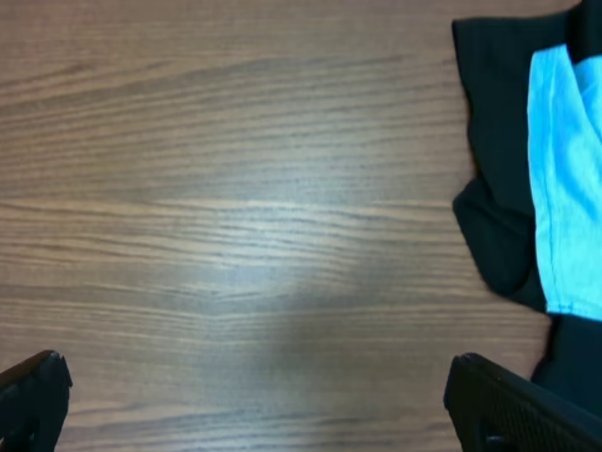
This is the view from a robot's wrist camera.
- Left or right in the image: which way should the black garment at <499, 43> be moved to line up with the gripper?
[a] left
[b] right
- [a] left
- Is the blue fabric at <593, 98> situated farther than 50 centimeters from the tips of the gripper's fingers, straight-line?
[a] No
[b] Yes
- [a] No
